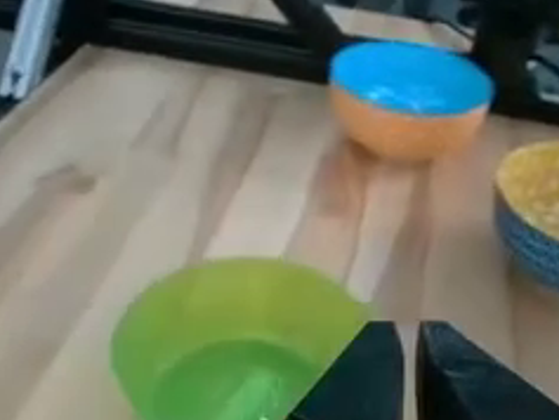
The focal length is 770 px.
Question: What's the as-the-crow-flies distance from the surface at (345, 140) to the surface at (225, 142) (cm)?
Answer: 9.1

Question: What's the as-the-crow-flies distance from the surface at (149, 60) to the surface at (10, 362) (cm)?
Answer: 35.3

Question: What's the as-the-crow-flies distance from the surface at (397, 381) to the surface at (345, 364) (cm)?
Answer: 0.7

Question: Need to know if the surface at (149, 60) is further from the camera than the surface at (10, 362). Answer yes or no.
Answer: yes

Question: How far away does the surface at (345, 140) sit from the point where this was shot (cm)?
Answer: 58.8

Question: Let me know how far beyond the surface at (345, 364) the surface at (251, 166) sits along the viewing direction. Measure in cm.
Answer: 45.9

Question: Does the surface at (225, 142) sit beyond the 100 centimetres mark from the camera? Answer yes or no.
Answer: no

